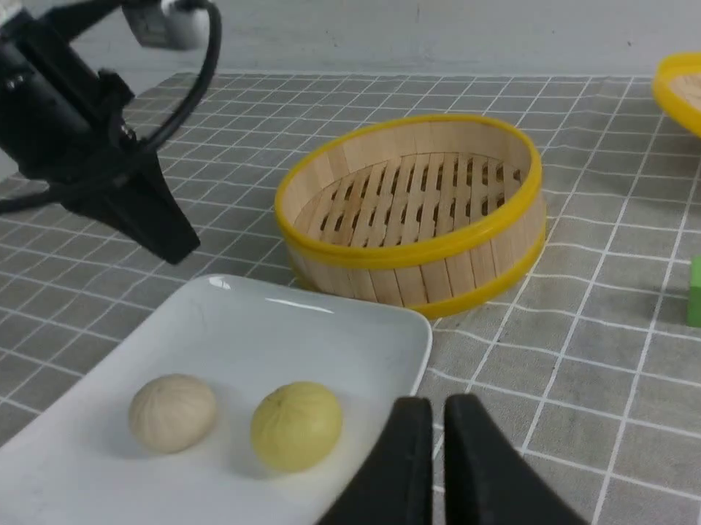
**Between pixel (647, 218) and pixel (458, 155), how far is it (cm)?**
Around 18.7 cm, point to point.

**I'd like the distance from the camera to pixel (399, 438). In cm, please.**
Depth: 9.6 cm.

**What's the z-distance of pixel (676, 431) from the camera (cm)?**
I'd say 37.0 cm.

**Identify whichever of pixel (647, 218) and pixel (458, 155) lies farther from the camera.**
I'd go with pixel (458, 155).

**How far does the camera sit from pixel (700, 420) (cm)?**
Approximately 37.2 cm.

